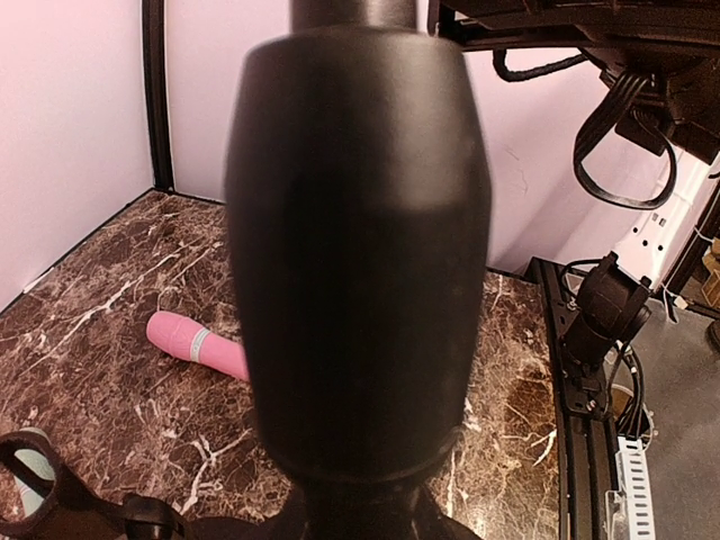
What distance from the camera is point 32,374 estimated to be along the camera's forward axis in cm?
32.3

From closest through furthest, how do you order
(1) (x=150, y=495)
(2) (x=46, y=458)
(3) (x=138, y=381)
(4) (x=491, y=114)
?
(2) (x=46, y=458), (1) (x=150, y=495), (3) (x=138, y=381), (4) (x=491, y=114)

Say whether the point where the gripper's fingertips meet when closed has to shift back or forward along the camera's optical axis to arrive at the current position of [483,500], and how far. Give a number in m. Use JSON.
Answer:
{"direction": "forward", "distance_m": 0.203}

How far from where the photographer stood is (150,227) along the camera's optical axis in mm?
563

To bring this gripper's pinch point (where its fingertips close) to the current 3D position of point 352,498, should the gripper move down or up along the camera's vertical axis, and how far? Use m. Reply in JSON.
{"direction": "up", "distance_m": 0.019}

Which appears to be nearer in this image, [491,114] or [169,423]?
[169,423]

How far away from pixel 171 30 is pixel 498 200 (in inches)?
25.19

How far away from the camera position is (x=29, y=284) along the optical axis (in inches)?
17.54

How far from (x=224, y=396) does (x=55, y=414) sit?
18.8 cm

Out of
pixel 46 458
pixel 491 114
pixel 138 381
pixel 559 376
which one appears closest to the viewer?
pixel 46 458

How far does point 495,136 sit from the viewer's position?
52.7 cm

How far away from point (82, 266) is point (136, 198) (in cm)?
23.4

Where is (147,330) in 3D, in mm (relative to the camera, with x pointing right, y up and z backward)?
(-214, -62, -367)

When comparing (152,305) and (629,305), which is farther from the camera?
(152,305)

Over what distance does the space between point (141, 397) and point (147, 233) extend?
0.303 m

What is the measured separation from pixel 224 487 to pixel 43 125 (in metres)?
0.529

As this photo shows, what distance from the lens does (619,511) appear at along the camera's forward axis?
0.895 ft

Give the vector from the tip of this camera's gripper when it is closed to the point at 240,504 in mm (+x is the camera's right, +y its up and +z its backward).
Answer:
(-95, -141, -183)

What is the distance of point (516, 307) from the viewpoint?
51.1 cm

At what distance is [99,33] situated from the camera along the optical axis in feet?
1.427

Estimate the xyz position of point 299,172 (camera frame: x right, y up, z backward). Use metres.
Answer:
(-0.005, 0.010, -0.039)

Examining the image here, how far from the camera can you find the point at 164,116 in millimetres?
639

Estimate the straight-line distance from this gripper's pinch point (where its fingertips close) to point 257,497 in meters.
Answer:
0.247

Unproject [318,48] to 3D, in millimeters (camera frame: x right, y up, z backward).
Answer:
(-3, 24, -37)

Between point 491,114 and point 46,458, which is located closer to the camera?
point 46,458

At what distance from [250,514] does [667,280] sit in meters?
0.746

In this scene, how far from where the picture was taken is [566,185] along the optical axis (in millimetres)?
536
